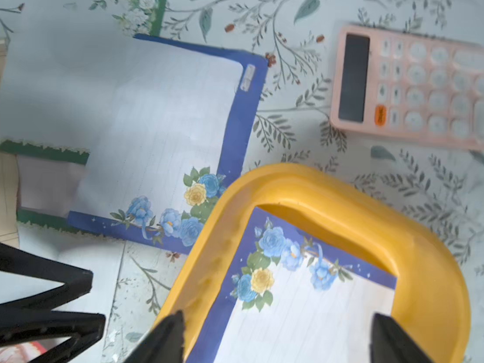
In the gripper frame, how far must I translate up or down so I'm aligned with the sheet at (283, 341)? Down: 4.8in
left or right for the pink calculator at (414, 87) Right
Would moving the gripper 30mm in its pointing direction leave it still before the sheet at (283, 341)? Yes
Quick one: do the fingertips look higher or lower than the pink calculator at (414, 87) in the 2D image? Lower
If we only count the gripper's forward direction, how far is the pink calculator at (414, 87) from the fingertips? About 7.7in
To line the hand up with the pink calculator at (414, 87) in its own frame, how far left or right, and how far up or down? Right: 4.4in; up: 1.2in
